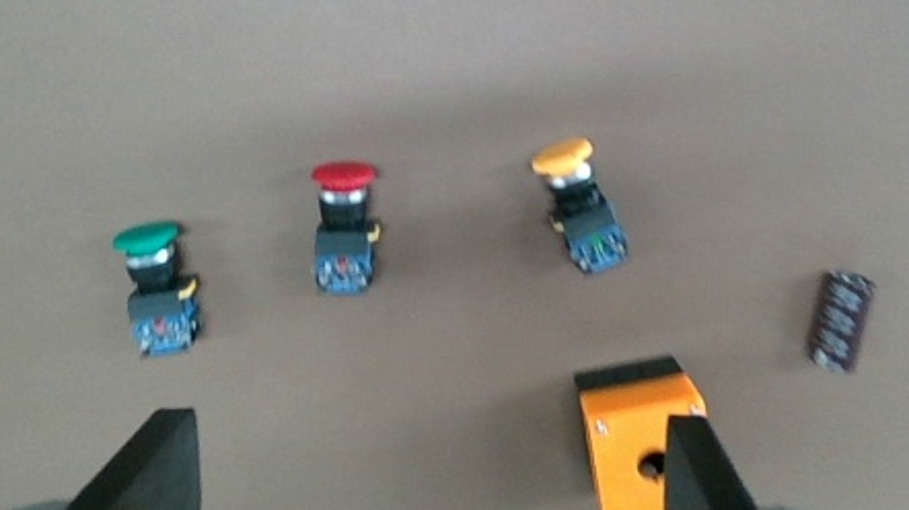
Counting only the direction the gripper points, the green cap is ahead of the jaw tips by 32.4 cm.
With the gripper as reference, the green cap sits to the left.
